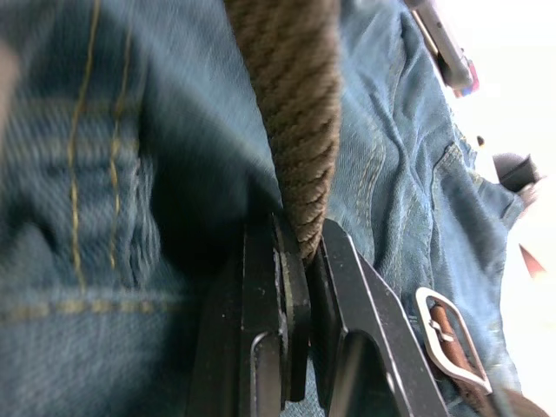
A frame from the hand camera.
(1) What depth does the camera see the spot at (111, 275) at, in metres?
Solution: 0.068
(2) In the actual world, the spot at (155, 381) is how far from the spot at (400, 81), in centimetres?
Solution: 24.5
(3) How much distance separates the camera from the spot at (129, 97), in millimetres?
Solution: 75
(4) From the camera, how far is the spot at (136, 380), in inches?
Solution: 2.6
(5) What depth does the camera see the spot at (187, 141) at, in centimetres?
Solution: 8.1
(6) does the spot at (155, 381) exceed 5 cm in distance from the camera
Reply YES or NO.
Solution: YES
